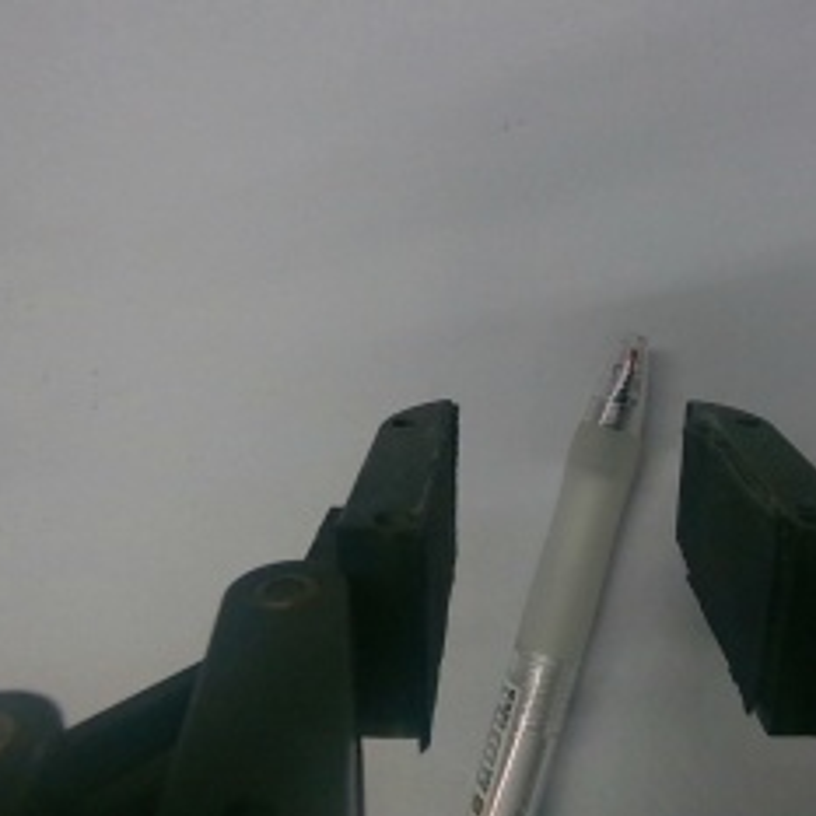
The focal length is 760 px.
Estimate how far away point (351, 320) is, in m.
0.153
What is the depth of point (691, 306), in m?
0.132
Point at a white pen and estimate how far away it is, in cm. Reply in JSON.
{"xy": [569, 583], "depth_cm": 12.7}
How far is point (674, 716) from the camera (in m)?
0.129
